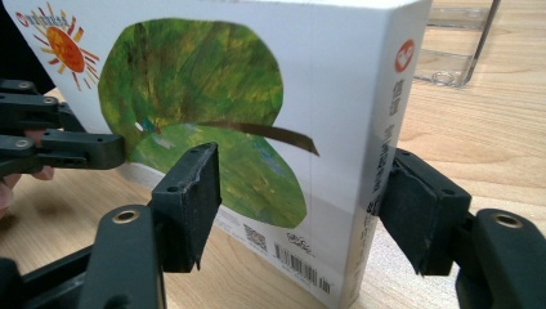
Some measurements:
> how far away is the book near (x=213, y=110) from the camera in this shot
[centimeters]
9.0 centimeters.
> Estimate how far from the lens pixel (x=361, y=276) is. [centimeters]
10.7 centimeters.
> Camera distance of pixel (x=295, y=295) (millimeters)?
141 millimeters.
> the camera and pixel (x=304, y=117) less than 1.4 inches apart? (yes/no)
No.
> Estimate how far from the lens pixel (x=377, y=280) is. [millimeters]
138 millimeters.
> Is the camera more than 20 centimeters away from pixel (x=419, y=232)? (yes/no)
No.
